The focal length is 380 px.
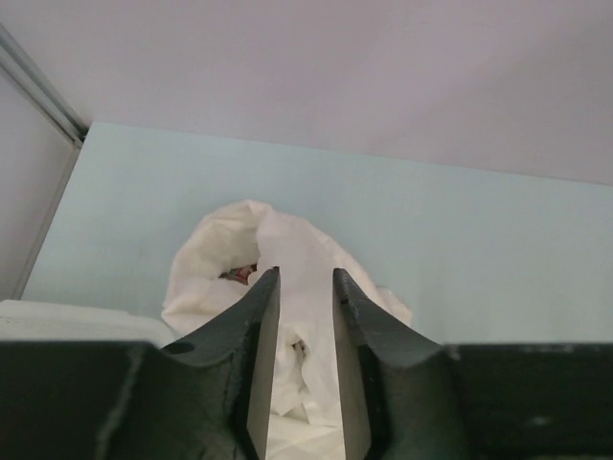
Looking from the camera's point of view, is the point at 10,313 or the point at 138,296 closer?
the point at 10,313

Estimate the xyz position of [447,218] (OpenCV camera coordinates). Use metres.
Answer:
(0.216, -0.018, 0.571)

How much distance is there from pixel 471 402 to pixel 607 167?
0.70 m

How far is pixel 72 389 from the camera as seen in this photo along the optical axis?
3.2cm

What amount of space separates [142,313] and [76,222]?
0.596 ft

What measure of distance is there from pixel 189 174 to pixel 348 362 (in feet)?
1.80

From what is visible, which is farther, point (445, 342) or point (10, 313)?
point (445, 342)

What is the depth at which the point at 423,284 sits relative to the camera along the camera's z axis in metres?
0.53

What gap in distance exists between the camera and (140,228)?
557 mm

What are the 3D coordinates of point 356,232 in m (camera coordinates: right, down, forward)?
(0.074, 0.004, 0.561)

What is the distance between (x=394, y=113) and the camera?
0.51 meters

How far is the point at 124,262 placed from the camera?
0.54 meters

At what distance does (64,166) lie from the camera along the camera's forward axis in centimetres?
63.1

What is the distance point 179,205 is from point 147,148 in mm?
121

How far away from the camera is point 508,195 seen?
0.59 meters

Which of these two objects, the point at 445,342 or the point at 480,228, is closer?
the point at 445,342

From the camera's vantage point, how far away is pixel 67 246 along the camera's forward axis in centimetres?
54.4
